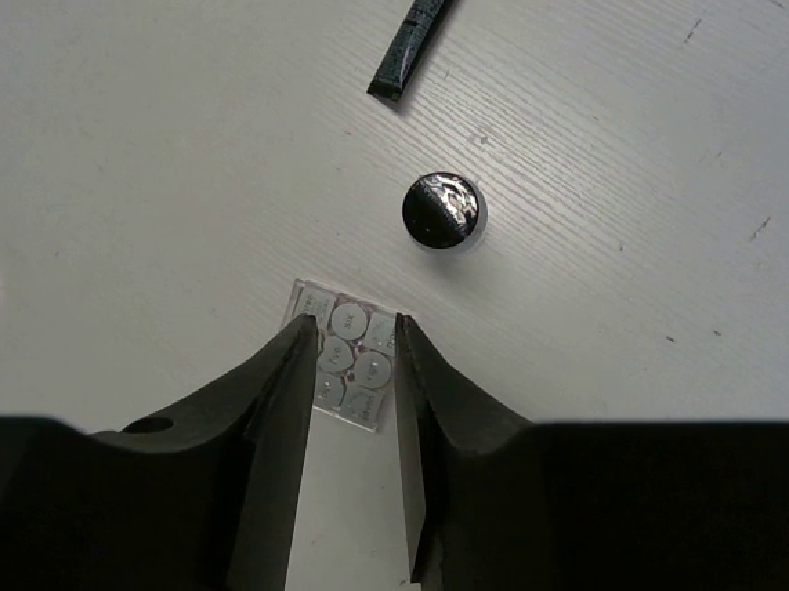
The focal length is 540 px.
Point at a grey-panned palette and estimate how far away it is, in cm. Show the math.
Pixel: (346, 366)
Edges: (318, 408), (356, 295)
Apparent size = sqrt((356 - 318)**2 + (408 - 295)**2) = 119 px
True size ~ 6.7 cm
Depth = focal length * true size / apparent size = 540 * 6.7 / 119 = 30.4 cm
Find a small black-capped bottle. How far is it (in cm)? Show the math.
Pixel: (441, 209)
Edges: (408, 233), (475, 185)
Apparent size = sqrt((475 - 408)**2 + (233 - 185)**2) = 82 px
True size ~ 3.1 cm
Depth = focal length * true size / apparent size = 540 * 3.1 / 82 = 20.4 cm
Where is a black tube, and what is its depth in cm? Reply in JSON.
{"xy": [423, 14], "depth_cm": 27.9}
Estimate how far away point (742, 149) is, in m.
0.264
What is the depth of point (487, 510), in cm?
4.4
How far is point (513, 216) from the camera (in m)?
0.286
